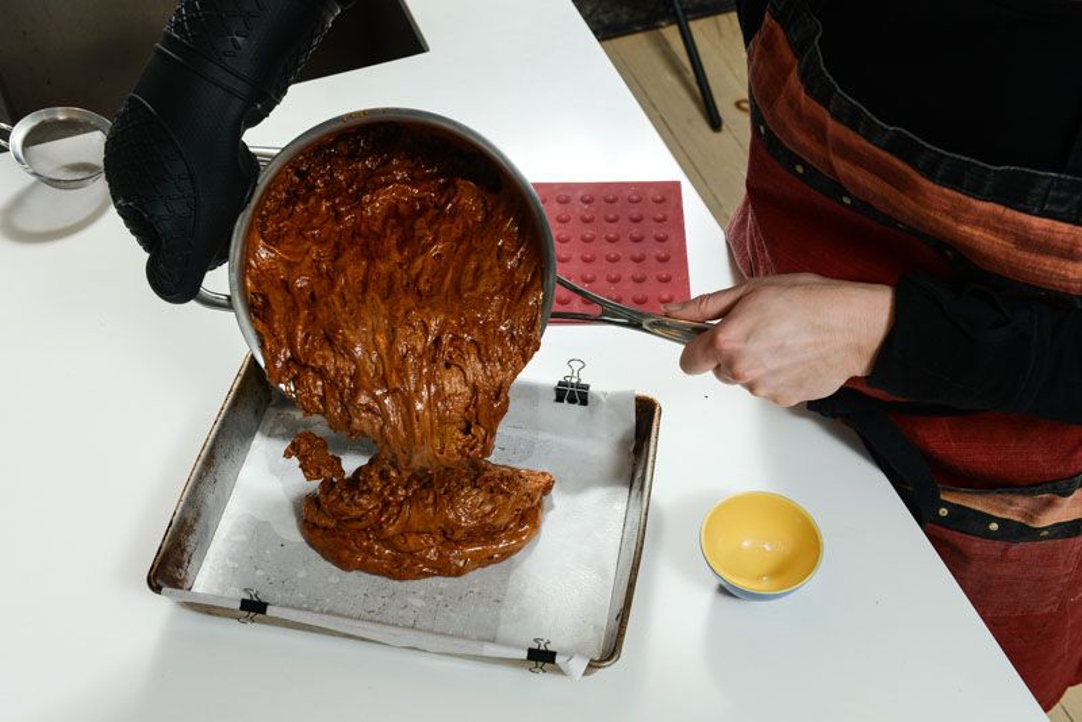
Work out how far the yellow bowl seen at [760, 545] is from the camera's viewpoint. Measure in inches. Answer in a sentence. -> The z-distance from the camera to the yellow bowl seen at [760, 545] is 40.7 inches.
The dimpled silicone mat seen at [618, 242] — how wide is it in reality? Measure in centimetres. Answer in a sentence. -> The width of the dimpled silicone mat seen at [618, 242] is 15.5 centimetres.
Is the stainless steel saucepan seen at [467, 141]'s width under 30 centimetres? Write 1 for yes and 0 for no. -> 1
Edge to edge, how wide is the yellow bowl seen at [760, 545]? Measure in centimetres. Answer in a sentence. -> A grasp on the yellow bowl seen at [760, 545] requires a jaw opening of about 8.6 centimetres.
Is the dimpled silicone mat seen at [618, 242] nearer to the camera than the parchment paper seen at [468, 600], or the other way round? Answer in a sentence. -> The parchment paper seen at [468, 600] and the dimpled silicone mat seen at [618, 242] differ in depth, and the closer of them is the parchment paper.
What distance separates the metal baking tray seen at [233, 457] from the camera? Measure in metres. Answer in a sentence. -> The camera sees the metal baking tray seen at [233, 457] at a depth of 1.093 metres.
